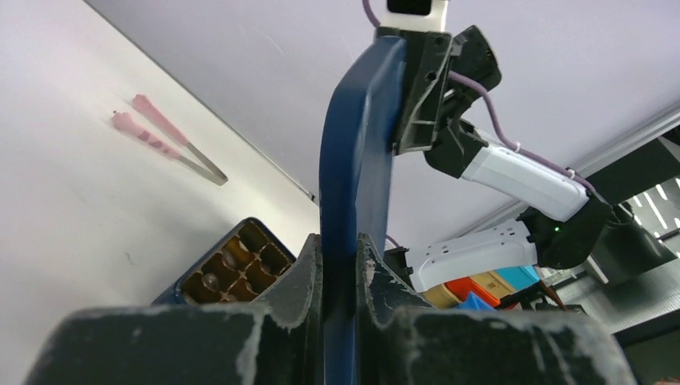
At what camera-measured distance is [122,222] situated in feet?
1.327

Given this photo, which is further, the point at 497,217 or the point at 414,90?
the point at 497,217

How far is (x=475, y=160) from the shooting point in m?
0.435

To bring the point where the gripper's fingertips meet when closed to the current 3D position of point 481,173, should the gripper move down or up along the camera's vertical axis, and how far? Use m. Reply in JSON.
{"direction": "up", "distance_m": 0.044}

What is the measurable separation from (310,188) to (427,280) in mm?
406

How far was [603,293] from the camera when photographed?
341.5 centimetres

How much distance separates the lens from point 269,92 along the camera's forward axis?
743mm

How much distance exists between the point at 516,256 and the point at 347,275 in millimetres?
511

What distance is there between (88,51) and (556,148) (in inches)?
36.30

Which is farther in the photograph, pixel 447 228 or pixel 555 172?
pixel 447 228

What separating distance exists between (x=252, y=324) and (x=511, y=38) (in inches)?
30.87

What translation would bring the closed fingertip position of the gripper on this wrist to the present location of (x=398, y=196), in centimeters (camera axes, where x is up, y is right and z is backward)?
(1.2, 13.5, -73.2)

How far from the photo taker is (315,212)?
759 millimetres

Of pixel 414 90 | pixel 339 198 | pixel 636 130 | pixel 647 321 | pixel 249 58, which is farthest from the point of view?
pixel 647 321

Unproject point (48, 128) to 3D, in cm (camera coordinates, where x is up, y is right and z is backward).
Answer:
(7.6, -34.9, -40.2)

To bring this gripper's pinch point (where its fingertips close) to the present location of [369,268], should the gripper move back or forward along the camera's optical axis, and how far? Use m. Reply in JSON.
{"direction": "back", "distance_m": 0.051}

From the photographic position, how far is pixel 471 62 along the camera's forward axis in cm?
37.1

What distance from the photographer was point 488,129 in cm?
75.3

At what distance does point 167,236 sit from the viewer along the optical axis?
0.441 meters

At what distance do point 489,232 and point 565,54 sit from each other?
41.7 cm

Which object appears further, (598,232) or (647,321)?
(647,321)

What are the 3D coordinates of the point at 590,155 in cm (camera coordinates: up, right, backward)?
(8.9, 56.7, -79.5)

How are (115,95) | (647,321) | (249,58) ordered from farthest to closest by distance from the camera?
(647,321) → (249,58) → (115,95)

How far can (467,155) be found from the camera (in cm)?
42.8

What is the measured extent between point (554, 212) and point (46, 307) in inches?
23.20

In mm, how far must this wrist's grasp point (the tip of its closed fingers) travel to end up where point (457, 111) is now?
308

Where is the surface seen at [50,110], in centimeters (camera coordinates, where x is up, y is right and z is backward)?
(10.1, -36.0, -41.8)
